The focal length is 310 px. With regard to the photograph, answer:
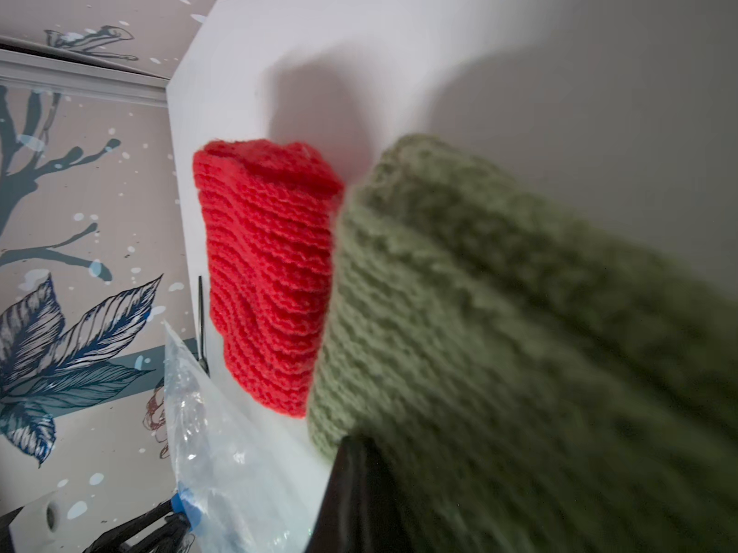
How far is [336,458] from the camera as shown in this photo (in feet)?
0.274

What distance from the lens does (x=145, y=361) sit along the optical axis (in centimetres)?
61.5

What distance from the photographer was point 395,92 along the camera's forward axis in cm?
11.8

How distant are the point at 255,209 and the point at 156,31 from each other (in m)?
0.429

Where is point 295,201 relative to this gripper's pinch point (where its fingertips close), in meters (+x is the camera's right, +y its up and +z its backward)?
(-0.022, 0.075, -0.013)

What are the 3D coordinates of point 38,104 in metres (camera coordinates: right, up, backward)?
(-0.512, 0.247, -0.449)

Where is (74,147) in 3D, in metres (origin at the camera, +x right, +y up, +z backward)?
(-0.489, 0.199, -0.485)

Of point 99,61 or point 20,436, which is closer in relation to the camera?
point 99,61

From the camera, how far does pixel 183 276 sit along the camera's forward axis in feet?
2.067

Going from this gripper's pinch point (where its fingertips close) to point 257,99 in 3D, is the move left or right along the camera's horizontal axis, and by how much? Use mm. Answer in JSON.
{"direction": "left", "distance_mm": 75}

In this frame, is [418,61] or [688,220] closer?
[688,220]

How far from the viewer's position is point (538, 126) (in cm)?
8.4

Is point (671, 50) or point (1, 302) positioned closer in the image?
point (671, 50)

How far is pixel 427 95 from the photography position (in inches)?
4.22

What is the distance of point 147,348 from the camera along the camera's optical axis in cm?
61.3

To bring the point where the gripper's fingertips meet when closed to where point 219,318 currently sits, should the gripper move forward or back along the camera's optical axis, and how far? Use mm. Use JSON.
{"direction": "forward", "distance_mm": 85}

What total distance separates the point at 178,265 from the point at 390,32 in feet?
2.134

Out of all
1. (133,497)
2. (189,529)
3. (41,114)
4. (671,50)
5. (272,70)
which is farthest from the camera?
(133,497)

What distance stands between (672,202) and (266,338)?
0.432 feet

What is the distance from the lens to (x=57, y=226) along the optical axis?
492mm

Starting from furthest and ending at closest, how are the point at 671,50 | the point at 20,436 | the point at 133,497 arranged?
the point at 133,497, the point at 20,436, the point at 671,50

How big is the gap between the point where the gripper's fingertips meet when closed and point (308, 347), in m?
0.042

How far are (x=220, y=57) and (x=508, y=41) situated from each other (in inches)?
10.81

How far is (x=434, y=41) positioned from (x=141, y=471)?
0.890 meters

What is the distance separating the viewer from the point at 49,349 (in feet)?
1.693

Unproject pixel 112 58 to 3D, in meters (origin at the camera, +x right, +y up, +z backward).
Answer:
(-0.392, 0.310, -0.449)

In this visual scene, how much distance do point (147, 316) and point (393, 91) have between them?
26.79 inches
